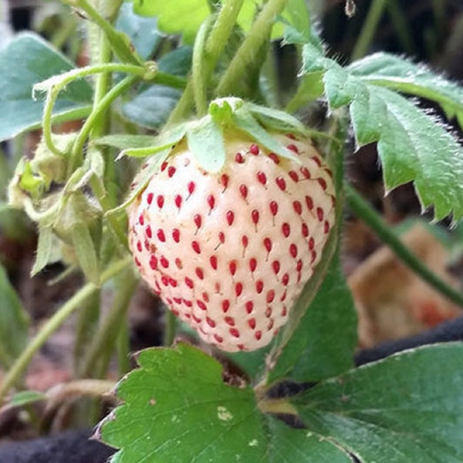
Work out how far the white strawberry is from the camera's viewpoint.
About 0.182 metres
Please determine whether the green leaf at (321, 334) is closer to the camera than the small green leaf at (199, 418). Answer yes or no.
No
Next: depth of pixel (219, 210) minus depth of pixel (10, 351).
About -0.073 metres
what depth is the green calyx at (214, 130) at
About 0.182 metres
